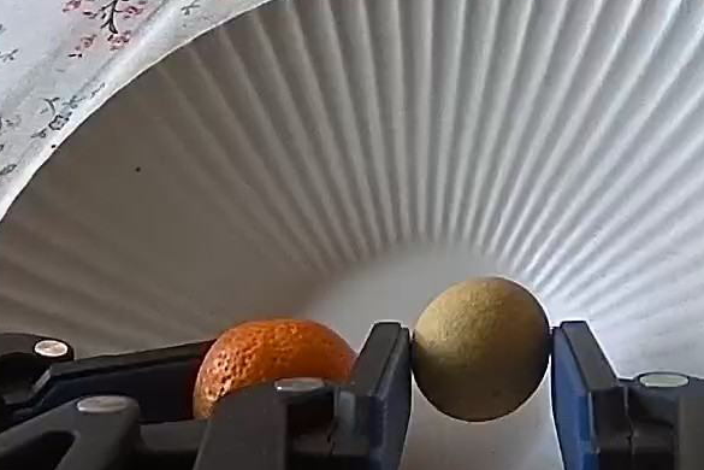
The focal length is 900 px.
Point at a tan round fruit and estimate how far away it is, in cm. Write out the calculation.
Pixel: (481, 341)
Edge pixels: (480, 278), (480, 421)
Size in pixels = 421 - 278 = 143 px
Real size ≈ 2.3 cm
Depth = focal length · real size / size in pixels = 900 · 2.3 / 143 = 14.5 cm
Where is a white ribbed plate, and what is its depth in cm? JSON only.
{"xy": [595, 135], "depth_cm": 20.5}
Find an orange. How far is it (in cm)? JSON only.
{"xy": [274, 347], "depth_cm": 15.8}
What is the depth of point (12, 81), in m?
0.315
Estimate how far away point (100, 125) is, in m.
0.220
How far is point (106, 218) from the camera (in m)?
0.210
